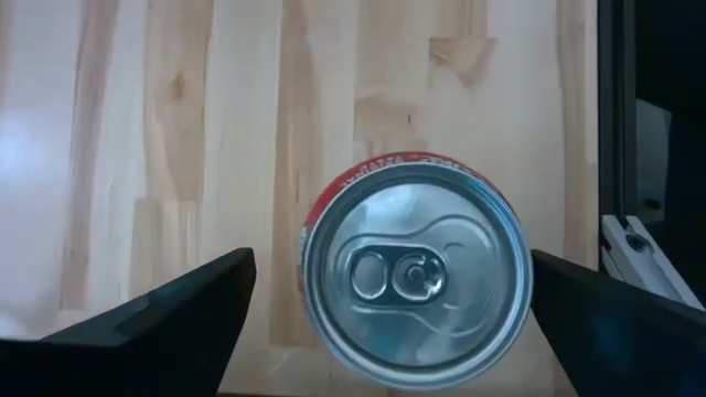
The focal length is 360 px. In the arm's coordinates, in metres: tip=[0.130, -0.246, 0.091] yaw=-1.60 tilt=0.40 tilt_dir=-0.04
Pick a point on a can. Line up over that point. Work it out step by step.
Can: at (415, 264)
Spot straight below the gripper: (389, 264)
Gap right in the picture ≈ 0.005 m
Gap up in the picture ≈ 0.003 m
Picture right, in the arm's axes = (cos(yaw), sin(yaw)) = (cos(-1.60), sin(-1.60)) = (-0.029, -1.000)
Picture up, in the arm's axes = (-sin(yaw), cos(yaw)) = (1.000, -0.029)
Move = gap right × picture right + gap up × picture up = 0.005 × (-0.029, -1.000) + 0.003 × (1.000, -0.029) = (0.003, -0.005) m
New position = tip + move = (0.130, -0.246) + (0.003, -0.005) = (0.133, -0.251) m
Distance to move = √(0.003² + (-0.005)²) = 0.006 m
Already lined up (within 0.02 m)? 0.006 < 0.02, so yes
